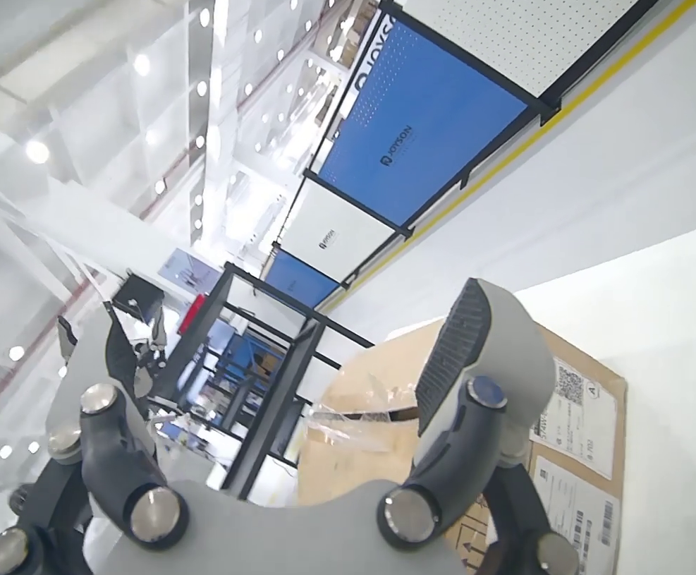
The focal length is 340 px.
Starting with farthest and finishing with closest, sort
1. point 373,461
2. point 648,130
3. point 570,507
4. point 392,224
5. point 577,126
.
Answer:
point 392,224 > point 577,126 > point 648,130 > point 373,461 > point 570,507

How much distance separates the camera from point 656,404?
322mm

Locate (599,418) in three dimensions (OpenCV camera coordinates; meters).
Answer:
(0.203, 0.107, 0.304)

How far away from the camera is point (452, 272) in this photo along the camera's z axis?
211.6cm

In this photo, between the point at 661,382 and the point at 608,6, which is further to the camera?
the point at 608,6

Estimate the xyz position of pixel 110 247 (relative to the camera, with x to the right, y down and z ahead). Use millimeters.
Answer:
(-2589, -396, 3374)

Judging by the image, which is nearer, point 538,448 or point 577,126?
point 538,448

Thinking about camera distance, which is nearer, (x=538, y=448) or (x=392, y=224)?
(x=538, y=448)

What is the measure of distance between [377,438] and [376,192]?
2.64 metres

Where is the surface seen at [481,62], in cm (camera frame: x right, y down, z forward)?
(76.5, -127.3, 192.9)

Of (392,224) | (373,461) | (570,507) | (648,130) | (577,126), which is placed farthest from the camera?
(392,224)

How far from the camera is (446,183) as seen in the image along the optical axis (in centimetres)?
260.4

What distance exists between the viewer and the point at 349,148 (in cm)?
254.5

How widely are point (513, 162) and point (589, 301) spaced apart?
6.705 feet

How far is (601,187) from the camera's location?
140.5 centimetres

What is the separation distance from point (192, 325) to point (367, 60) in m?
1.95

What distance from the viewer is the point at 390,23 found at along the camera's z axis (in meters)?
1.84

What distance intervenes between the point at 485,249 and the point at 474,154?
84.0 centimetres

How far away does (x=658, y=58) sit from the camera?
1.42 m

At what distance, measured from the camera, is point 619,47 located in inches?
69.18

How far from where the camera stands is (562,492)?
0.878 feet

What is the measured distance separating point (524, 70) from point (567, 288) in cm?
203.6

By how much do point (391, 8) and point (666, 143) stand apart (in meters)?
1.46
